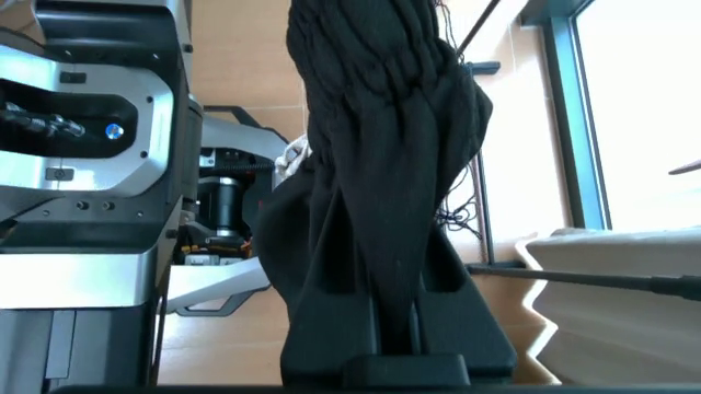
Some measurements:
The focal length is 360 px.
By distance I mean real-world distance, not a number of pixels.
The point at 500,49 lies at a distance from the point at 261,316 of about 1.277 meters.
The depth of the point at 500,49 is 1.294 meters.
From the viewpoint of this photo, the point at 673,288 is 0.477 meters away.
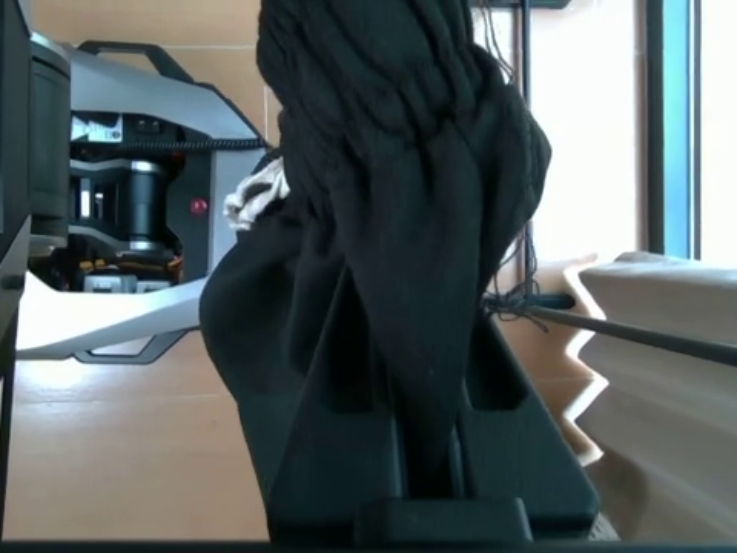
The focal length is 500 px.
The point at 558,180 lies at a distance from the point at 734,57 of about 0.508 meters.
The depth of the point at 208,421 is 1.163 meters.
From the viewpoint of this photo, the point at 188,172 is 0.908 meters away.
